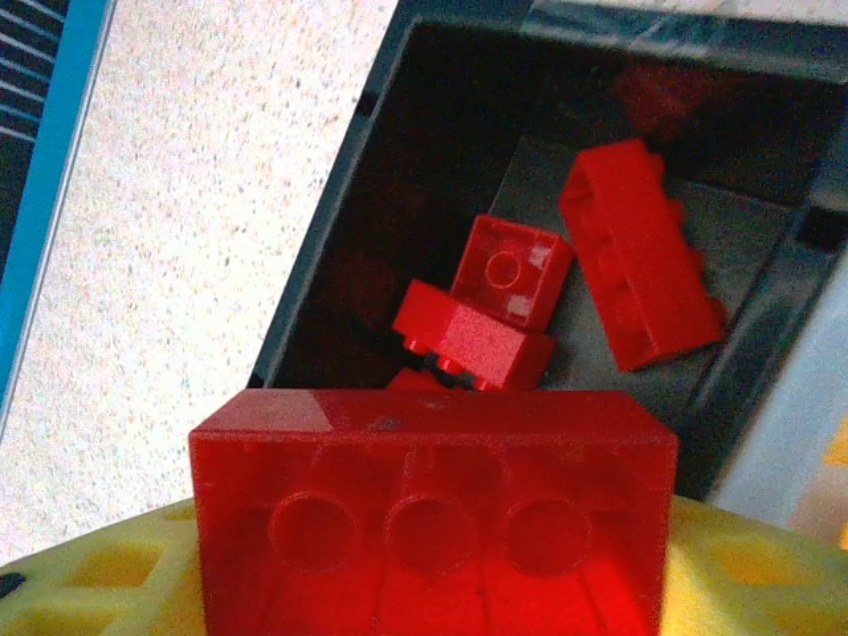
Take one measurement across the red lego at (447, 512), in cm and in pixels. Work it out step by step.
Real span ≈ 5.8 cm
Opposite edges: (196, 512), (668, 512)
Span in pixels = 668 − 196 = 472 px
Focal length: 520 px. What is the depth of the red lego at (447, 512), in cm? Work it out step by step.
Depth = focal length × real span / span in pixels = 520 × 5.8 / 472 = 6.4 cm
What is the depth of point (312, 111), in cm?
27.0
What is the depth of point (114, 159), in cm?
37.5
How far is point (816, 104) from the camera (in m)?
0.100
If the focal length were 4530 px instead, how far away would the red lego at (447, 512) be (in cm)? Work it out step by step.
Depth = focal length × real span / span in pixels = 4530 × 5.8 / 472 = 55.7 cm
